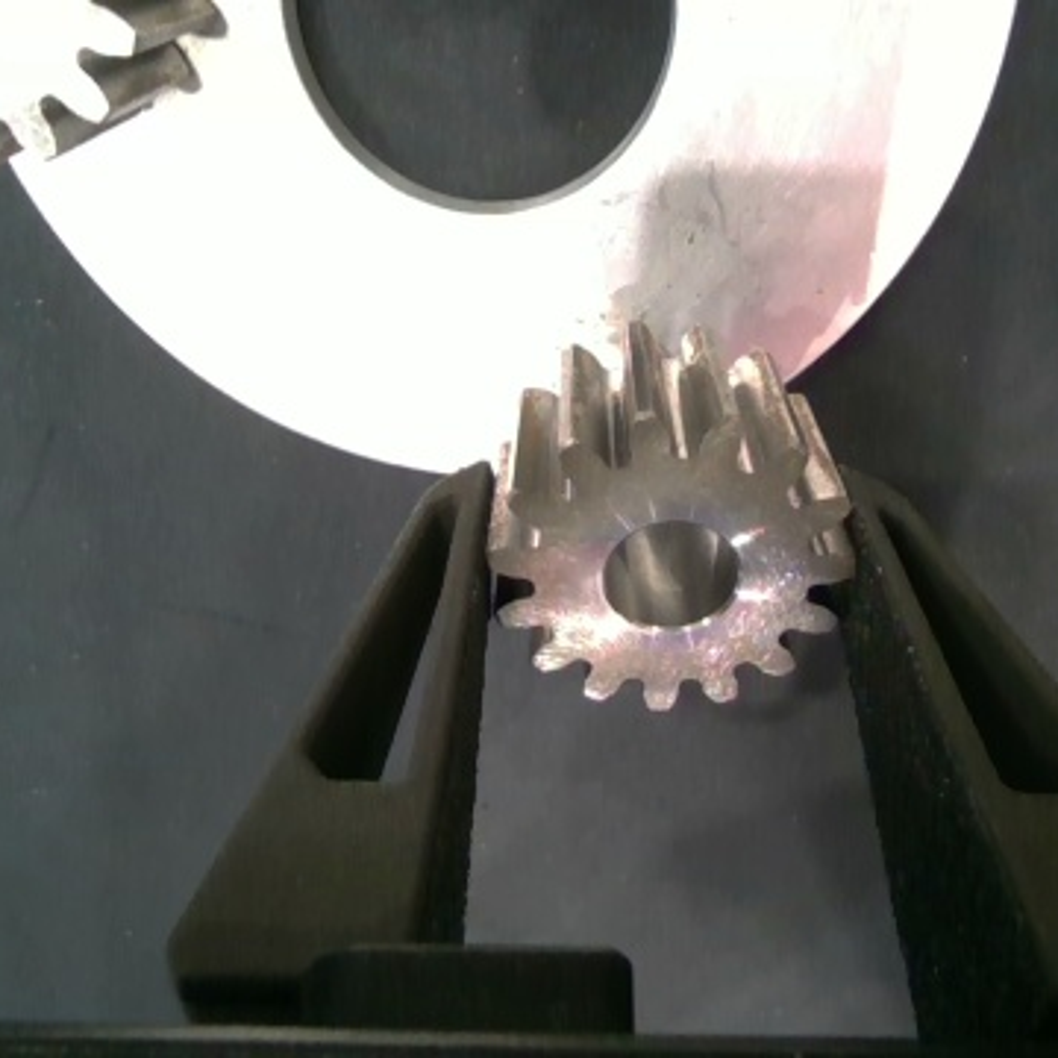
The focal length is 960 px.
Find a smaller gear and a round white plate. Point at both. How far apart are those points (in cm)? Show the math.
Smaller gear: at (677, 565), depth ≈ 11.3 cm
Round white plate: at (521, 265), depth ≈ 14.4 cm
Offset in the image plane ≈ 4.8 cm
Depth offset = 14.4 - 11.3 = 3.1 cm
Straight-line distance = sqrt(offset in the image plane^2 + depth offset^2) = sqrt(4.8^2 + 3.1^2) = 5.7 cm
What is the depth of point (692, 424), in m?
0.105
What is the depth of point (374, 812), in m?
0.073
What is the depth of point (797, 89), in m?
0.130
